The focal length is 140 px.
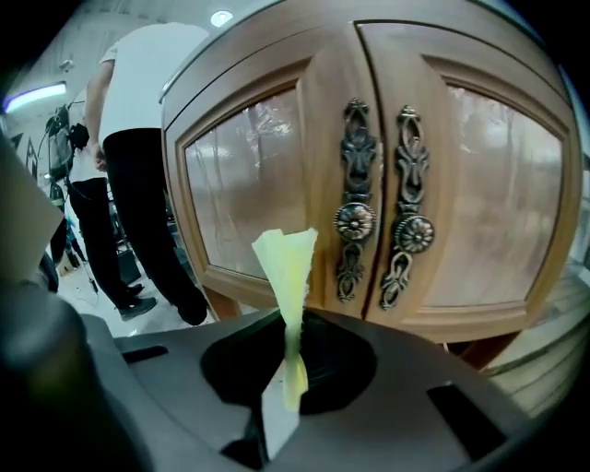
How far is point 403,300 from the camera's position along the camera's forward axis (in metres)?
0.090

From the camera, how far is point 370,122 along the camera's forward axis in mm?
60

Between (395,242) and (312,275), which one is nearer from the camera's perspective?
(395,242)

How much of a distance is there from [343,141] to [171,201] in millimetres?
254

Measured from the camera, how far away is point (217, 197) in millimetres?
144

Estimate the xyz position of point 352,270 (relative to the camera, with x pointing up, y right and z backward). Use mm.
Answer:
(-25, 44, -99)

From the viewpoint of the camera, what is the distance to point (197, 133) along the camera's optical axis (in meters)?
0.120

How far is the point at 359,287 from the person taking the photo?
10.2 cm

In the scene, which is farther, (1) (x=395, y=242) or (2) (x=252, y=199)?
(2) (x=252, y=199)

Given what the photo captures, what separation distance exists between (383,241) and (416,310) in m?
0.076

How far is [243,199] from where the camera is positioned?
128mm

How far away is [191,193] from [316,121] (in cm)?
18.0

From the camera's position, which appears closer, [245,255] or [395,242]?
[395,242]

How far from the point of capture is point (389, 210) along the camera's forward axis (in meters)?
0.074

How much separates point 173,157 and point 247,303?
9.40 inches

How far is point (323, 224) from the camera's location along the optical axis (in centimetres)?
9.9

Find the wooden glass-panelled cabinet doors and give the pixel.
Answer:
[442,185]

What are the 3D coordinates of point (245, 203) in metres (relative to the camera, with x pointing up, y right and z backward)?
(0.033, -0.047, -0.129)
